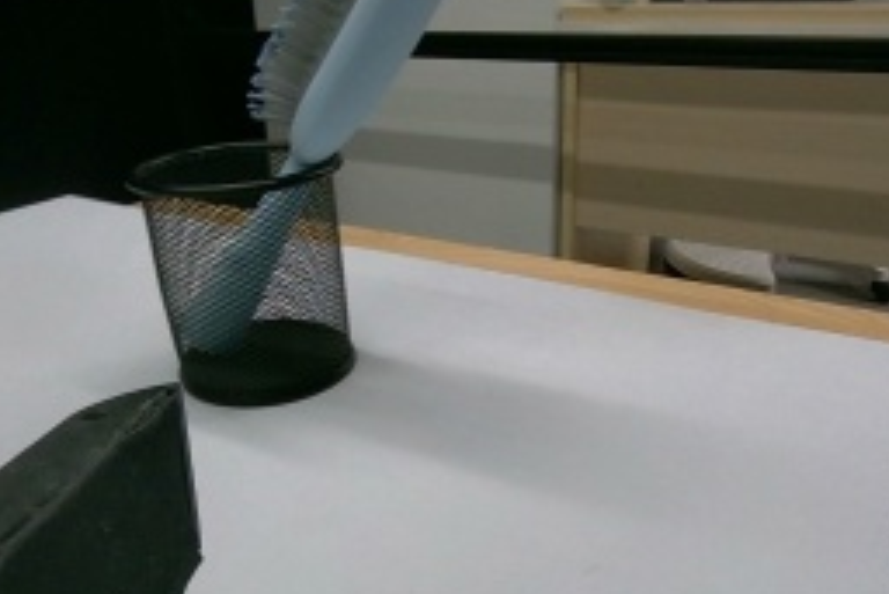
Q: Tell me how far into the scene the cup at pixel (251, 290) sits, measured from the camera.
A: 0.31 m
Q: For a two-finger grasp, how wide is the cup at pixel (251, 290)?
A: 0.08 m
